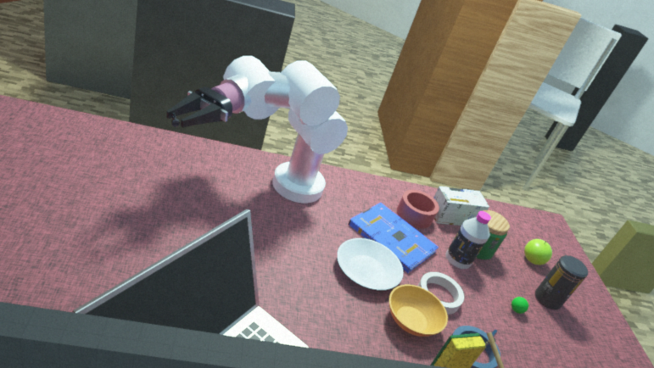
The sponge at pixel (460, 352) is at a depth of 0.85 meters.
From the lens, the book at pixel (394, 236) is about 1.27 meters away.
The depth at the point at (629, 342) is 1.24 meters.
The ball at pixel (519, 305) and the point at (365, 197) differ in depth, and the closer of them is the ball at pixel (519, 305).
In terms of distance to the camera, between the point at (445, 271) and the point at (504, 75) the larger belongs to the point at (504, 75).
The image puts the point at (36, 73) at a depth of 2.51 meters.
The distance separating the book at pixel (394, 236) and the sponge at pixel (460, 352) is roughly 0.45 meters.
